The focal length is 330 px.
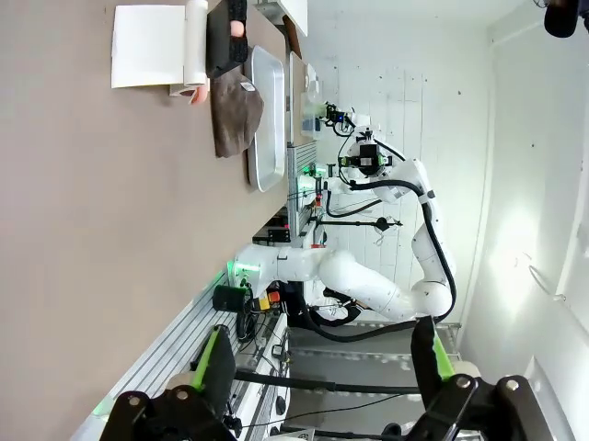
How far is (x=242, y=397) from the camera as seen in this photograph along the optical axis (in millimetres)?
932

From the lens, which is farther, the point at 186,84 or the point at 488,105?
the point at 488,105

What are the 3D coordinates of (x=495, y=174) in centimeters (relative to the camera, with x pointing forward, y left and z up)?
(324.5, -224.2, 57.5)

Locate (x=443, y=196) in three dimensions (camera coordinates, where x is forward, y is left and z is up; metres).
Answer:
(3.599, -1.712, 0.340)

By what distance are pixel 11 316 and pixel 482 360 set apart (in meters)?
4.178

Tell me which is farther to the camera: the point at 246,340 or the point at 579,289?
the point at 579,289

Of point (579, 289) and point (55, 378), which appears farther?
point (579, 289)

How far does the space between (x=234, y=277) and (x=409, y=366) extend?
329.1 cm

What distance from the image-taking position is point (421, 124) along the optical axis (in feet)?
11.181

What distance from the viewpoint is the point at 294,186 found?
217.6 centimetres

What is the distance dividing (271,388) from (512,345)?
2.720 meters

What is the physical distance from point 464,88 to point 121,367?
12.737ft

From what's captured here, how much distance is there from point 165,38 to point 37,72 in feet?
0.531

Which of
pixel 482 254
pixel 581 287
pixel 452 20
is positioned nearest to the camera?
pixel 581 287

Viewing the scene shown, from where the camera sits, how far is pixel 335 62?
3.386 meters

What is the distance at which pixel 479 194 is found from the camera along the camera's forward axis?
3.472m

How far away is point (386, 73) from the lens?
330.9 centimetres

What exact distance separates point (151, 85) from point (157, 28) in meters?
0.089

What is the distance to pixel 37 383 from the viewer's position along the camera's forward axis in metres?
0.216

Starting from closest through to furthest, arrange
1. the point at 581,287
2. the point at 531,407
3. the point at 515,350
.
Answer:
the point at 531,407, the point at 581,287, the point at 515,350

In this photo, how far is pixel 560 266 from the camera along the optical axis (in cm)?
203.1

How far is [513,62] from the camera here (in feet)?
8.406

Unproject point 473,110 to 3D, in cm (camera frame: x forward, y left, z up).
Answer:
(320.5, -198.7, 127.9)
